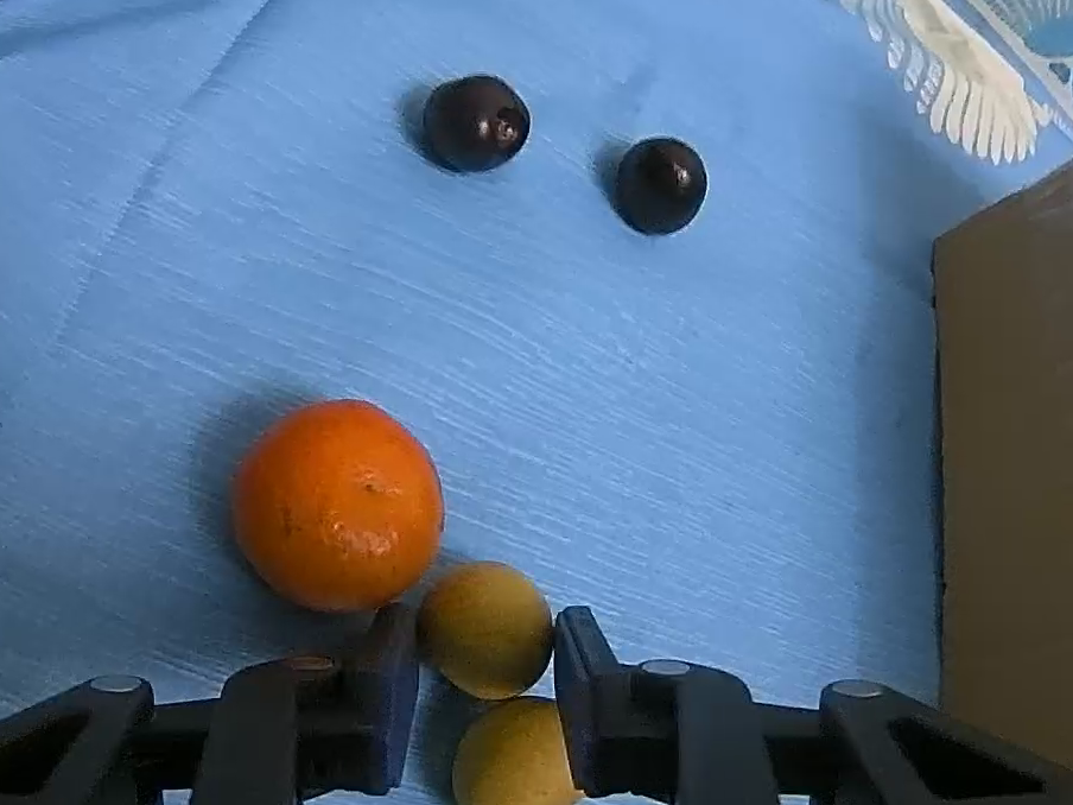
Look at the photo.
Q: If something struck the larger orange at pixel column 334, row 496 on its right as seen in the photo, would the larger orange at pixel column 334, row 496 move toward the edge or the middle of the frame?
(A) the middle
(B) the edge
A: B
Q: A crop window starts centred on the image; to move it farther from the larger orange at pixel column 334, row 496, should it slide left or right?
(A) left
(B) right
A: B
